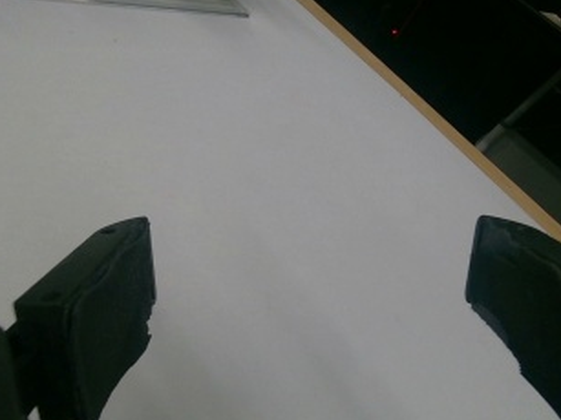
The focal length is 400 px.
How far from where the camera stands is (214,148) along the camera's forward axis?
0.788 ft

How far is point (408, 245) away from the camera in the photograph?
0.266 metres

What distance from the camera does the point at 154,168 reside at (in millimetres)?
208

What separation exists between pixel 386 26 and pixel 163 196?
188.7 centimetres

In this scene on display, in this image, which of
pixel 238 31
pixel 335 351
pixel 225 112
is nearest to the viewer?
pixel 335 351

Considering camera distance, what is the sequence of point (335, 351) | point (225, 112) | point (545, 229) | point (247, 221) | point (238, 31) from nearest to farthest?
point (335, 351) → point (247, 221) → point (225, 112) → point (238, 31) → point (545, 229)

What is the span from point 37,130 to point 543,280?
0.688 ft

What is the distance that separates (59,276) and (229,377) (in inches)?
4.22

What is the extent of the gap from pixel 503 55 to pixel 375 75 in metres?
1.286

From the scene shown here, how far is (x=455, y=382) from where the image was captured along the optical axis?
209mm

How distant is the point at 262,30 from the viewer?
0.377 meters

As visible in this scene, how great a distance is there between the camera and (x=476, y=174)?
38.8 cm

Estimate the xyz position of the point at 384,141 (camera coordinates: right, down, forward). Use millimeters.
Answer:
(90, -59, 345)

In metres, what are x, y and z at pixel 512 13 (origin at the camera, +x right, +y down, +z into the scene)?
(0.546, -0.462, 0.932)

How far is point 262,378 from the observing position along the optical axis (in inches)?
6.42

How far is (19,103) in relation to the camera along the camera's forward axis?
196 mm

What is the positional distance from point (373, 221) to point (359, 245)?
30 millimetres

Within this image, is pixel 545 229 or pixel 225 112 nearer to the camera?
pixel 225 112

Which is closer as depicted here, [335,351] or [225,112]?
[335,351]

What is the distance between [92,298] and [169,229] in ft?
0.413

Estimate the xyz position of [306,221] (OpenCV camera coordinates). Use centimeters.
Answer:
(1.5, 0.7, 23.5)

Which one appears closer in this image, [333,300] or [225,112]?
[333,300]

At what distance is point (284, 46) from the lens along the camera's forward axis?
0.377 metres
